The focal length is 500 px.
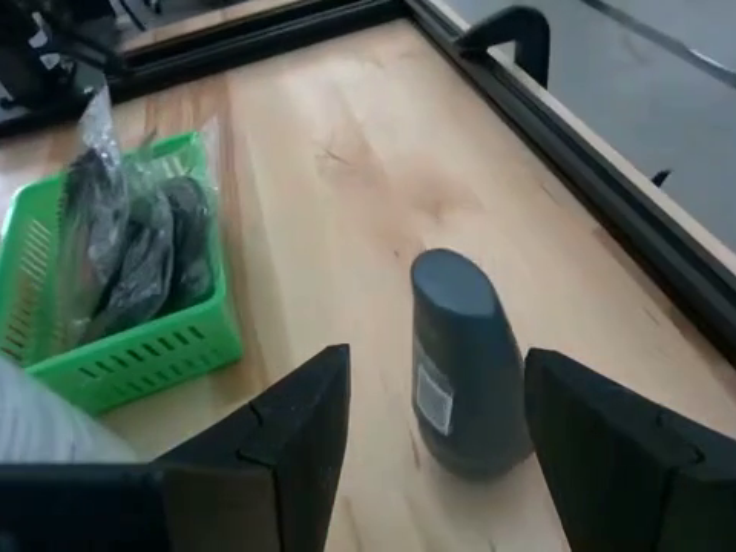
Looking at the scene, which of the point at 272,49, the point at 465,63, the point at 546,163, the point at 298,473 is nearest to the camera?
the point at 298,473

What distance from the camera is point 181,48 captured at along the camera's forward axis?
51.4 centimetres

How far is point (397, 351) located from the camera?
0.246m

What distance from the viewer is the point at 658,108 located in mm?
1772

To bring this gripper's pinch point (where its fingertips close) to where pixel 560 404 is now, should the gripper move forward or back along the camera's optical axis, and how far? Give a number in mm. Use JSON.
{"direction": "back", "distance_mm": 24}

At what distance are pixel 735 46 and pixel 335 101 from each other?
90.83 inches

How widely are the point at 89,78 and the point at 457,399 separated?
497mm

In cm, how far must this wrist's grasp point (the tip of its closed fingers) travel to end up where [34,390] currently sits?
13.5

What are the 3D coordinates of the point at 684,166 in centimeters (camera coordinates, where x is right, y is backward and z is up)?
(102.2, -154.9, 35.4)

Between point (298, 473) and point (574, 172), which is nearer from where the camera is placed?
point (298, 473)

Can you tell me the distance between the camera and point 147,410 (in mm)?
250

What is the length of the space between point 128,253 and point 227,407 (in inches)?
3.37

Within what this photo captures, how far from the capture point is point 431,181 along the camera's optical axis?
12.91 inches

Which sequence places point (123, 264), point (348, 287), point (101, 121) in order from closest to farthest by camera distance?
point (123, 264), point (101, 121), point (348, 287)

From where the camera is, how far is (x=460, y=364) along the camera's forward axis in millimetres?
131

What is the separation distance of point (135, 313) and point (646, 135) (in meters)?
1.880

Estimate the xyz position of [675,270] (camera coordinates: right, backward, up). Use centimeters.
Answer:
(14.6, -22.8, 0.3)

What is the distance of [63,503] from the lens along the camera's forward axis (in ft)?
0.120

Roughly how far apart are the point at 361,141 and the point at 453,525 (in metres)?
0.272

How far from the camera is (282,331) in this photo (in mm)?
268

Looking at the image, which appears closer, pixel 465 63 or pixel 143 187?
pixel 143 187

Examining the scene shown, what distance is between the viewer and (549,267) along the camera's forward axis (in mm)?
262

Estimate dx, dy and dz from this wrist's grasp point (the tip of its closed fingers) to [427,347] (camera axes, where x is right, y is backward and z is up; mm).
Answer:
(1, -29, -1)

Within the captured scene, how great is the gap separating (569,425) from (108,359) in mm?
199

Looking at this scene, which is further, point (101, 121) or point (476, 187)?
point (476, 187)

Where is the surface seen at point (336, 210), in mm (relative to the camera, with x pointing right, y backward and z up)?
(-20, -326, 42)

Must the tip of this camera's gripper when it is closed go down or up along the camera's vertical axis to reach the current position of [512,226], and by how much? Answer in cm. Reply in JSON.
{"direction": "up", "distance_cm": 4.8}
